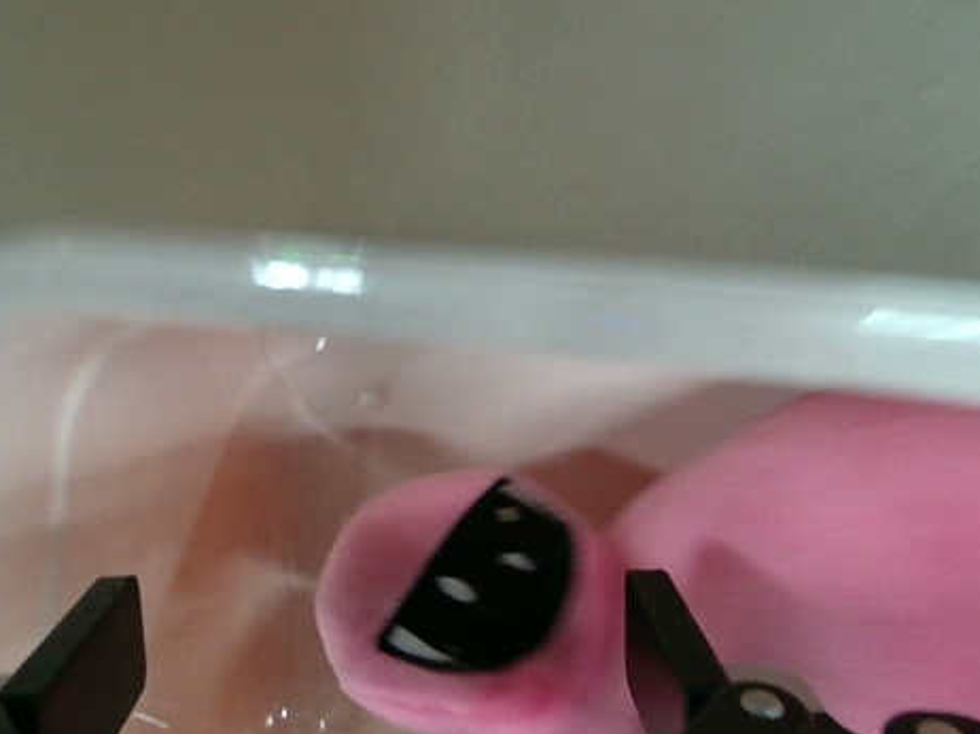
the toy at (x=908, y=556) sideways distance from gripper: right 11.7 centimeters
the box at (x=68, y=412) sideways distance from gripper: left 8.4 centimeters
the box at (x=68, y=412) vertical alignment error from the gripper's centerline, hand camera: up 2.3 centimeters
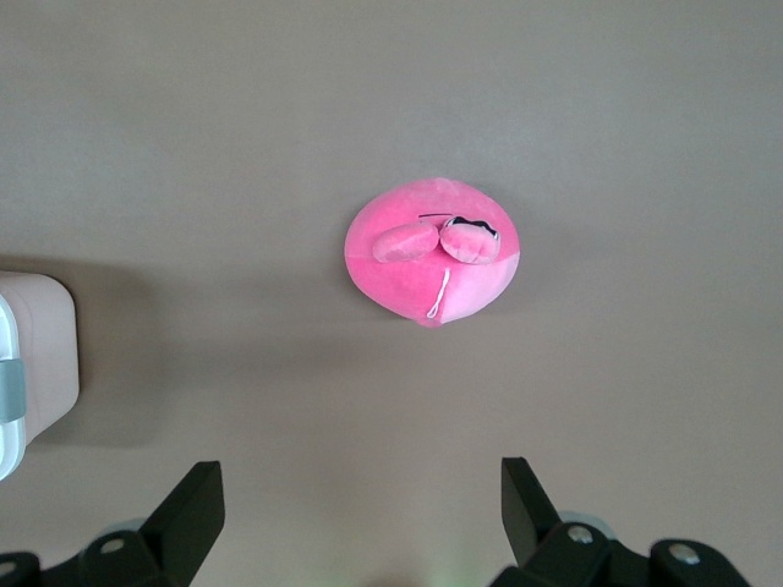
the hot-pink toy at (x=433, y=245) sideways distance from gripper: right 4.8 centimeters
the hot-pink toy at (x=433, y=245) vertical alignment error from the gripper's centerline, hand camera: up 7.4 centimeters
